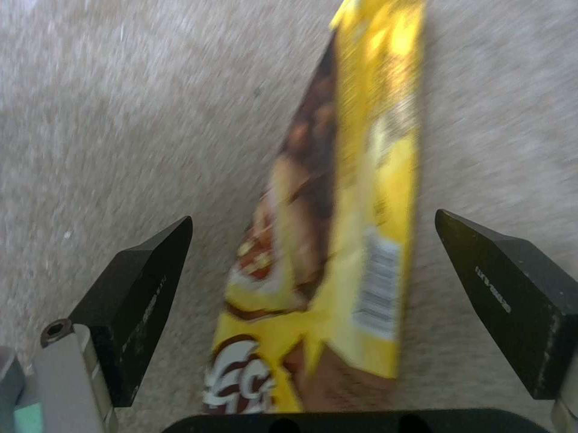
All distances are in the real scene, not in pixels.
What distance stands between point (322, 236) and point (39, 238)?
19.5cm

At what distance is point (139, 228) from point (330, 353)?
5.16 inches

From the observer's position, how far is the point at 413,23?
135mm

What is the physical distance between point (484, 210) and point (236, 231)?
128mm

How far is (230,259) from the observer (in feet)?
0.534

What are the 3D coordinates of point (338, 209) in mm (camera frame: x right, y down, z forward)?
(18, -2, 113)

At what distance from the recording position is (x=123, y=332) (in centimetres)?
7.5

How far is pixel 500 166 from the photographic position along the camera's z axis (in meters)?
0.145

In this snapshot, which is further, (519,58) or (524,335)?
(519,58)

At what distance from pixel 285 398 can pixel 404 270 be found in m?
0.065

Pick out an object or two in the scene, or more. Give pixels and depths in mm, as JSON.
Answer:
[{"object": "yellow snack wrapper", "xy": [337, 240], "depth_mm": 112}]

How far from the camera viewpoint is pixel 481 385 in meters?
0.124

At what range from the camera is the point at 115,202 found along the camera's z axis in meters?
0.188

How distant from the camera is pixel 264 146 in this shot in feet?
0.582

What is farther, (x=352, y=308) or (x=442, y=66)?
(x=442, y=66)

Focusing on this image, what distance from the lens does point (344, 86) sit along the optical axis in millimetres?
119

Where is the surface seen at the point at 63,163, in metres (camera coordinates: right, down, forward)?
(-0.160, -0.028, 0.205)

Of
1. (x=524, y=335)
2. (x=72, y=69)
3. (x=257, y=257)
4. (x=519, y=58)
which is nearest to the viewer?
(x=524, y=335)
